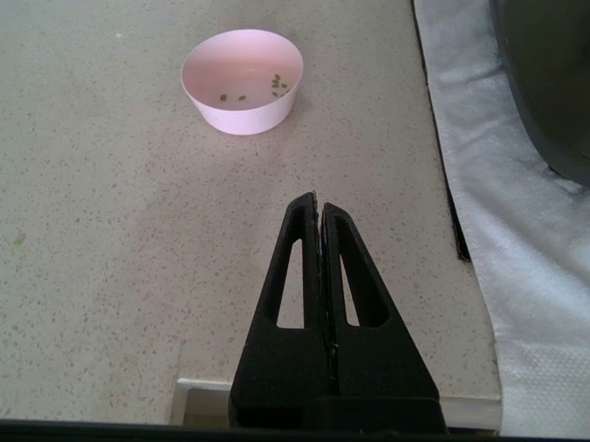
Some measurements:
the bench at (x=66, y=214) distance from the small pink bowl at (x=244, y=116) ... 7.5 in
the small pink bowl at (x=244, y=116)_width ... 4.8 in
